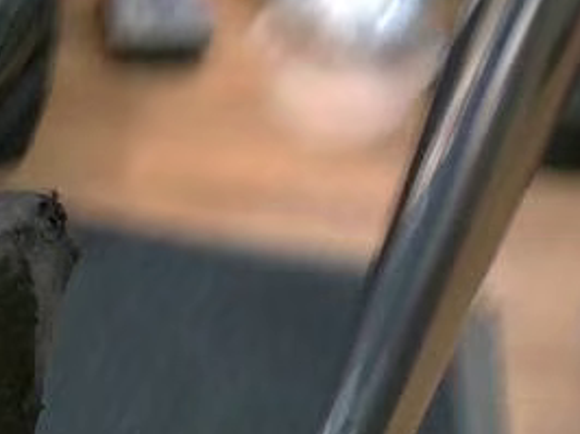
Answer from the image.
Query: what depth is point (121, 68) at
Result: Around 82.5 cm.
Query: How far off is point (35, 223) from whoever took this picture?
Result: Roughly 9.0 cm from the viewpoint.
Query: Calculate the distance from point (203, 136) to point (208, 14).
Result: Approximately 14.7 cm.
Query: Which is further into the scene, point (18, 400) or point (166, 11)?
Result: Farther: point (166, 11)
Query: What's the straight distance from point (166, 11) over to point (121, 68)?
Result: Straight line: 6.9 cm.
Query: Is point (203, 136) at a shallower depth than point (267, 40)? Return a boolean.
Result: true
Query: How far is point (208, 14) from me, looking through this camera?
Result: It's roughly 84.4 cm from the lens.
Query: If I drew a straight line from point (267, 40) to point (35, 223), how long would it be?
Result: Approximately 81.5 cm.
